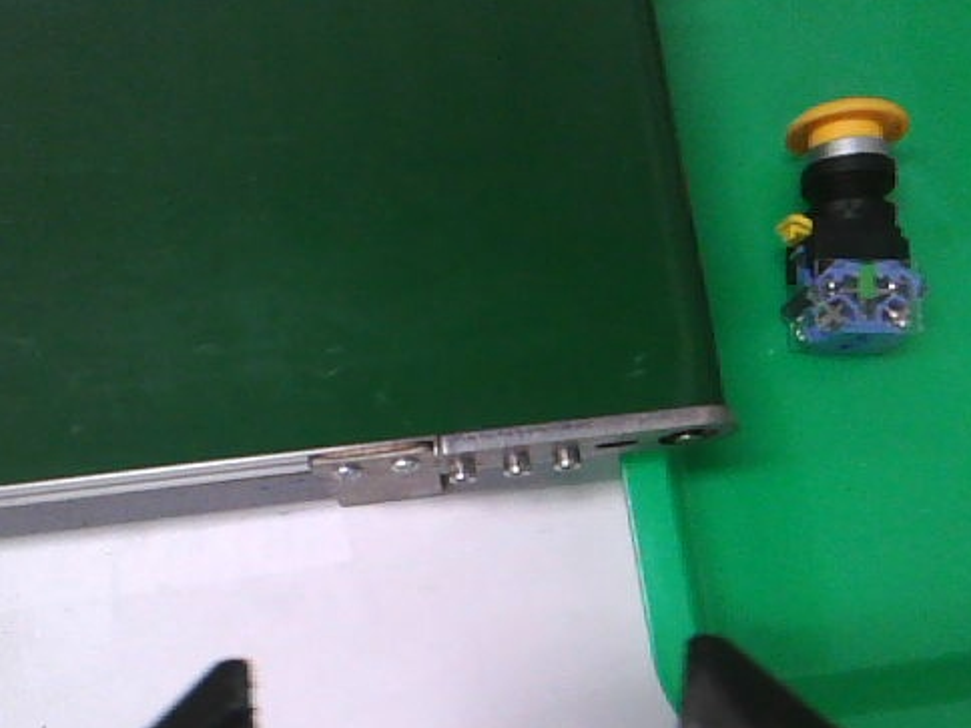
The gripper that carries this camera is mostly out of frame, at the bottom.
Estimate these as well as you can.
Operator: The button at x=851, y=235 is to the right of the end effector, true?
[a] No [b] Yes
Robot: [b] Yes
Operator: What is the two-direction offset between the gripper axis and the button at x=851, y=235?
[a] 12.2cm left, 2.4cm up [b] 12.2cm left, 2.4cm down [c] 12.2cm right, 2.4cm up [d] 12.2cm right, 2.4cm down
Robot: [c] 12.2cm right, 2.4cm up
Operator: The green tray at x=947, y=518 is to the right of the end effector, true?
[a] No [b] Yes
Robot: [b] Yes
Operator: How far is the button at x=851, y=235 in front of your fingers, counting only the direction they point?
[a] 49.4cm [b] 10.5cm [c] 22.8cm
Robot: [c] 22.8cm
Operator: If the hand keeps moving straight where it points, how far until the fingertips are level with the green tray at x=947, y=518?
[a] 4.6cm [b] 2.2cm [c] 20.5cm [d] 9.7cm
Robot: [c] 20.5cm
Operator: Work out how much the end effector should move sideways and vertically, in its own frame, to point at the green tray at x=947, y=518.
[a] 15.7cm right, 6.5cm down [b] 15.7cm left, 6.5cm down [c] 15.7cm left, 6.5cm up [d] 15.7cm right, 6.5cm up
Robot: [a] 15.7cm right, 6.5cm down
